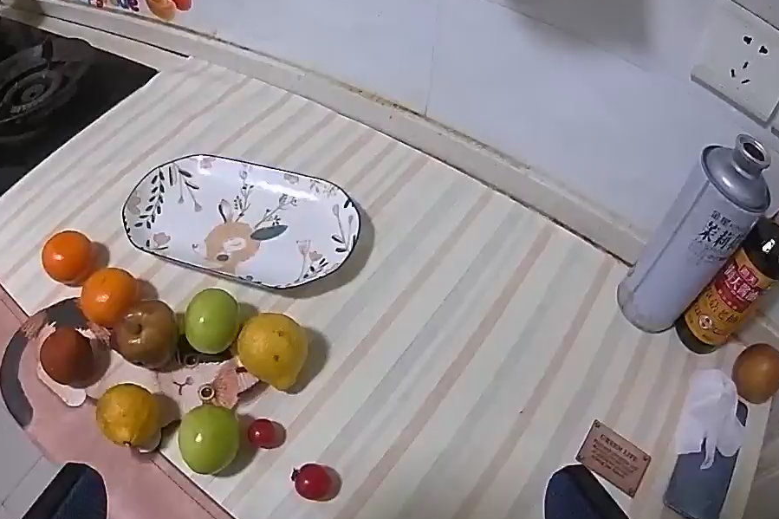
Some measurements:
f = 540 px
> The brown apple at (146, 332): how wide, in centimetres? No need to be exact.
6 centimetres
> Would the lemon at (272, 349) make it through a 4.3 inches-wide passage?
yes
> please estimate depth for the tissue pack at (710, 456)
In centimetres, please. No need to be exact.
42 centimetres
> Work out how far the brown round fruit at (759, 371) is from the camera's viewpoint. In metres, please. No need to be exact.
0.44 metres
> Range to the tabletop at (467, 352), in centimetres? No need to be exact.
52 centimetres
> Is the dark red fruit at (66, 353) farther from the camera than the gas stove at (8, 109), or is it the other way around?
the gas stove
